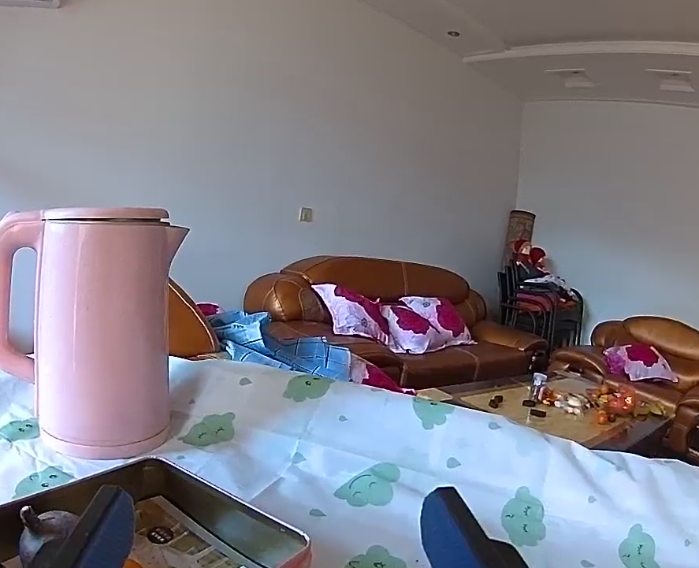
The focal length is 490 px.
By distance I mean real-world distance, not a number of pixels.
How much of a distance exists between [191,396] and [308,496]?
19.4 centimetres

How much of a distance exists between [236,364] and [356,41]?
3.26 m

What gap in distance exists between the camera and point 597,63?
3.32 m

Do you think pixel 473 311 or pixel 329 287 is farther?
pixel 473 311

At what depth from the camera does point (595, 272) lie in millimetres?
4025

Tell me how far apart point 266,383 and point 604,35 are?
152.64 inches

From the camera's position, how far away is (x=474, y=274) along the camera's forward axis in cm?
433.5

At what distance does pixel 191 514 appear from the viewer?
0.30 m

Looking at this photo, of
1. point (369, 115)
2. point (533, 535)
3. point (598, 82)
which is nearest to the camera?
point (533, 535)

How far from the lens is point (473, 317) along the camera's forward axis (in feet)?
12.08

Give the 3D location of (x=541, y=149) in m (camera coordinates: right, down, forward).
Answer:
(1.951, -1.400, 4.499)

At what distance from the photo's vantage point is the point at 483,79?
4.19 meters

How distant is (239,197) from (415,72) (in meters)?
1.88

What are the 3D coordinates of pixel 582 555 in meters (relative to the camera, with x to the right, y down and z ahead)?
(0.205, 0.212, 0.324)

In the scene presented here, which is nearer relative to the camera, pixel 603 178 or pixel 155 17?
pixel 155 17

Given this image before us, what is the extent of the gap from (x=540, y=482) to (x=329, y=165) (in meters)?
2.96

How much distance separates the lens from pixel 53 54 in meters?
1.95

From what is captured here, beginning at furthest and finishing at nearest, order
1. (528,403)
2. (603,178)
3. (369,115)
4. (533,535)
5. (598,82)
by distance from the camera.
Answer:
(603,178) > (598,82) > (369,115) > (528,403) > (533,535)

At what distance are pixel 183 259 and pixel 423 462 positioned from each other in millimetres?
2402

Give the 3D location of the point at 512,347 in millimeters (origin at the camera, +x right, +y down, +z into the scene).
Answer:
(1174, 418, 3310)

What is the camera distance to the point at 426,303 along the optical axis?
10.444 feet

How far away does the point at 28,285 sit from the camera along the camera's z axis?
79.52 inches

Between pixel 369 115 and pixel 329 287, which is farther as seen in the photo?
pixel 369 115
